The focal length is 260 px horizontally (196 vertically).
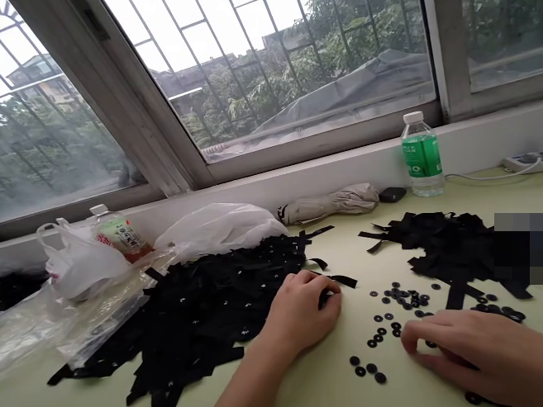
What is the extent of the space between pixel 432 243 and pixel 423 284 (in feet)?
0.314

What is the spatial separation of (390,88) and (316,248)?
73.3 cm

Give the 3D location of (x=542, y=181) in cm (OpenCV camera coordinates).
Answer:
(51.9, -5.6, 49.6)

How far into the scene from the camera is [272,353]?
275 millimetres

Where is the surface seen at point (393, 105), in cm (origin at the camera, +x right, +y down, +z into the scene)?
(35.7, -38.2, 74.5)

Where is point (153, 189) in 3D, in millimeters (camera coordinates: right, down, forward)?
(-357, -55, 803)

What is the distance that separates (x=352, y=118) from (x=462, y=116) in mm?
273

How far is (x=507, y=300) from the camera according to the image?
0.298 meters

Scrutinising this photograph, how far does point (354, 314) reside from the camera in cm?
34.4

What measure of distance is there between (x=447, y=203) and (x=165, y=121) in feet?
2.264

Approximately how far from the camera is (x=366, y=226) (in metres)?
0.524

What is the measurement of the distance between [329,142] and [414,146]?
0.238 meters

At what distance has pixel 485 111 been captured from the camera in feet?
1.955

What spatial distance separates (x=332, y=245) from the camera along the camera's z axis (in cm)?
50.2

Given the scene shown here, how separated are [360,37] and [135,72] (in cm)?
158.6

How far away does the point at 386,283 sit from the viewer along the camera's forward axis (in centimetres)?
36.9

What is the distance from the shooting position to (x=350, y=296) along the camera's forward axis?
0.370 meters

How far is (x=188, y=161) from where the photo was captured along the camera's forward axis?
0.736 m
